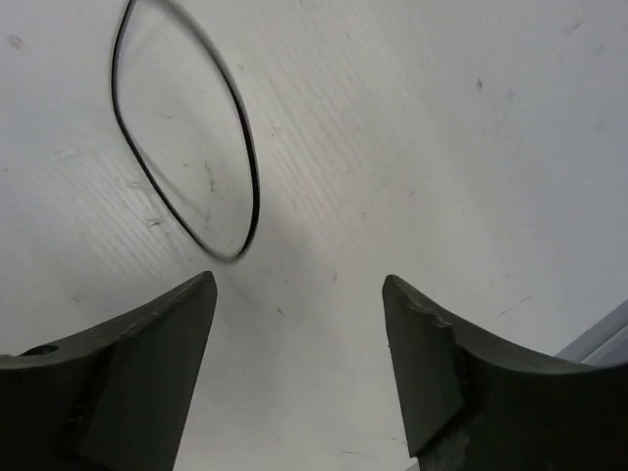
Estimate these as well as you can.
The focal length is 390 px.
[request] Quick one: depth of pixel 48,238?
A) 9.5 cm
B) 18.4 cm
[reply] B) 18.4 cm
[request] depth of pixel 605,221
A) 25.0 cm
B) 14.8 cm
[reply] A) 25.0 cm
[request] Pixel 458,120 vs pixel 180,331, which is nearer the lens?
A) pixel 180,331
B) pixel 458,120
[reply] A) pixel 180,331
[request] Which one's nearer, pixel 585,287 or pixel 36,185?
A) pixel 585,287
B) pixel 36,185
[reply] B) pixel 36,185
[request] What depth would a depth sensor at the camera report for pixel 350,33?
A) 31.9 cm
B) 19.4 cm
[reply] B) 19.4 cm
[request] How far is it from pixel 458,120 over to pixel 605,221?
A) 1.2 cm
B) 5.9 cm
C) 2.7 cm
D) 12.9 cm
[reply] D) 12.9 cm
